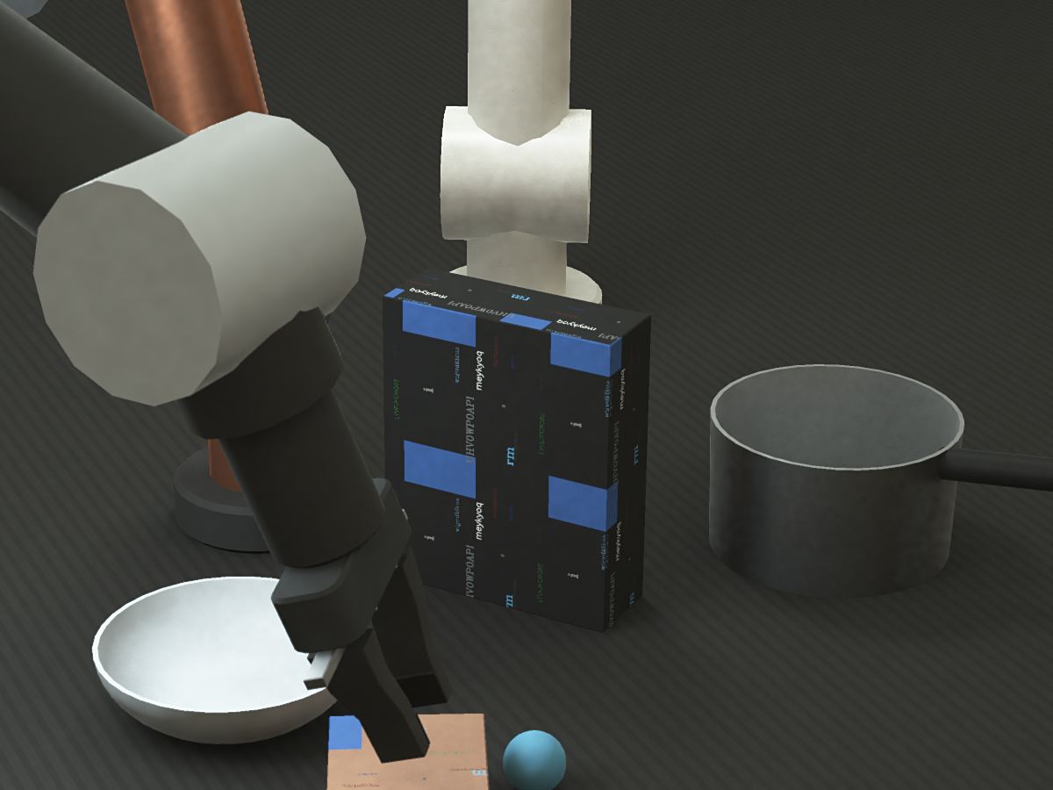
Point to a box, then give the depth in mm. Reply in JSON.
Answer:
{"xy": [519, 443], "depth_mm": 1626}

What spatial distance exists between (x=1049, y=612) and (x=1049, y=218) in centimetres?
75.3

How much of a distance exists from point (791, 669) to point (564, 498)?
0.583 ft

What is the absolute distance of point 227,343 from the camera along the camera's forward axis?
1051 mm

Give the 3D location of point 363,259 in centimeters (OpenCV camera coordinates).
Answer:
(-14.2, -11.8, 224.5)

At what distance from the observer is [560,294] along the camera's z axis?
207.4 cm

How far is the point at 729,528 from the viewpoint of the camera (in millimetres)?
1720

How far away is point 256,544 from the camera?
5.696 ft

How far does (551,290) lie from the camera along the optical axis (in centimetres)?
206.2

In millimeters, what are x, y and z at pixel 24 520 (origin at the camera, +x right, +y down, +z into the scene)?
(-349, 87, 1785)

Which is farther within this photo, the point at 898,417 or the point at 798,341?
the point at 798,341

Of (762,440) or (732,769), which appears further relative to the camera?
(762,440)

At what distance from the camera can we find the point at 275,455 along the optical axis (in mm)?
1115

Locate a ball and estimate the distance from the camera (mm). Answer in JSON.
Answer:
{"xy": [534, 761], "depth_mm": 1457}

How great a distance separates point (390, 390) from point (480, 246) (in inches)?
16.05

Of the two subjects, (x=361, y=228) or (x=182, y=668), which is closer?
(x=361, y=228)

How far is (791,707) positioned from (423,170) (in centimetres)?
101.1

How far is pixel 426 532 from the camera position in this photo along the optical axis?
168.8 centimetres

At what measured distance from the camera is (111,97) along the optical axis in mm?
1116
